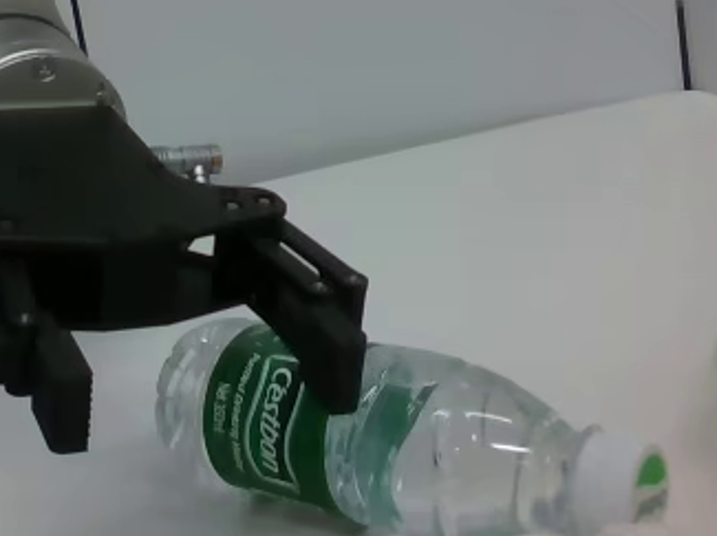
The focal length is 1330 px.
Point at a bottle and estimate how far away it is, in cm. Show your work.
Position in the image: (448, 455)
Edges: (161, 372), (657, 513)
Size in pixels = √((657 − 161)² + (513 − 372)²) = 516 px
True size ≈ 18.0 cm
Depth = focal length × true size ÷ size in pixels = 1330 × 18.0 ÷ 516 = 46.4 cm
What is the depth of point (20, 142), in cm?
38.5
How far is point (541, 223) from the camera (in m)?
0.718
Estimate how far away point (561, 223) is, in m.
0.713
